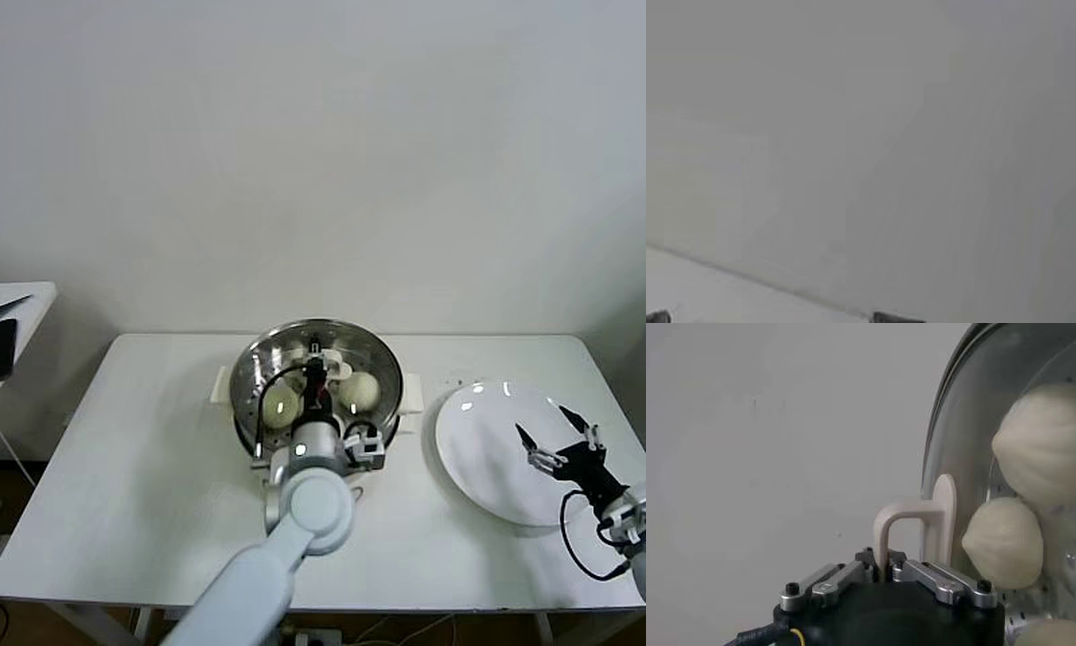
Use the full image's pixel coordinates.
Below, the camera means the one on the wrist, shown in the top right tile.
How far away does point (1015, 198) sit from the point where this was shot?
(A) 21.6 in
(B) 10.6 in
(A)
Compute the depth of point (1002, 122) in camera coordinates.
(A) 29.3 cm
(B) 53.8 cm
(B)
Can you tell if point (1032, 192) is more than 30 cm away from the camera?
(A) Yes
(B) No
(A)
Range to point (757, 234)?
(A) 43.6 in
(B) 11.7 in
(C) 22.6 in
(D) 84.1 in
(C)
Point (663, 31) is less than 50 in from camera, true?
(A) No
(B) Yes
(B)
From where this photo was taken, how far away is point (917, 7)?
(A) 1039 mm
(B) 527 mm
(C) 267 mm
(B)
